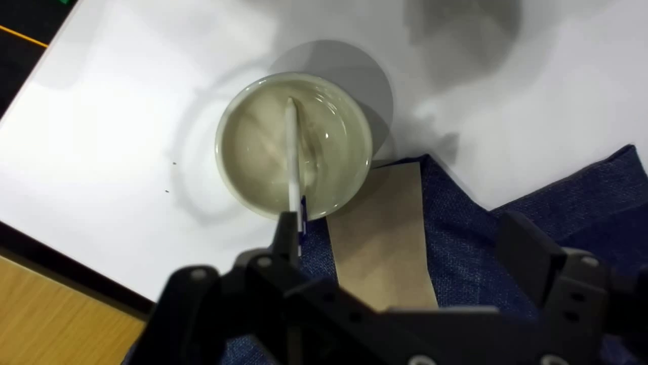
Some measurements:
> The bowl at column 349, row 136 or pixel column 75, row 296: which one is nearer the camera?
The bowl at column 349, row 136.
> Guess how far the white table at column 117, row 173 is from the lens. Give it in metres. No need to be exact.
0.35 m.
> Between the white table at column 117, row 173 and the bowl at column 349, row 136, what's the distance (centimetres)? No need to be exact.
22 cm.
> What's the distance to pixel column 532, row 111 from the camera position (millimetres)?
388 mm.
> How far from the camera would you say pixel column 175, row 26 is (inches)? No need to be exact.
12 in.
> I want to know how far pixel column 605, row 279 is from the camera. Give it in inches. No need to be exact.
4 in.
